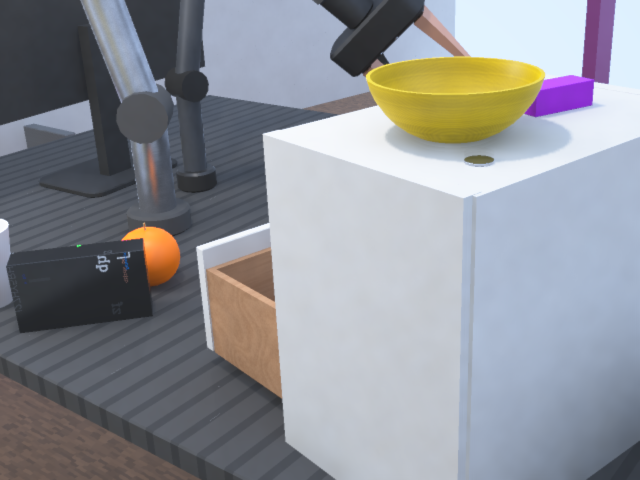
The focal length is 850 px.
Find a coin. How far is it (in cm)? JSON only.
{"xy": [479, 161], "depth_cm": 59.3}
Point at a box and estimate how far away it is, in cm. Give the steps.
Position in the image: (80, 285)
Edges: (12, 293), (148, 276)
Apparent size = sqrt((148 - 12)**2 + (293 - 276)**2) = 137 px
True size ~ 16.0 cm
Distance from the camera = focal length * true size / apparent size = 850 * 16.0 / 137 = 99.3 cm
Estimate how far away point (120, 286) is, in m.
1.035
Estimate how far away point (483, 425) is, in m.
0.612
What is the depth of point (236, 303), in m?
0.866
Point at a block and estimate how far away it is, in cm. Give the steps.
Position in the image: (562, 95)
Edges: (555, 78), (562, 111)
Apparent size = sqrt((562 - 555)**2 + (111 - 78)**2) = 34 px
True size ~ 2.9 cm
Distance from the camera = focal length * true size / apparent size = 850 * 2.9 / 34 = 72.5 cm
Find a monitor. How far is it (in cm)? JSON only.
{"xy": [74, 72], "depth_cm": 148.1}
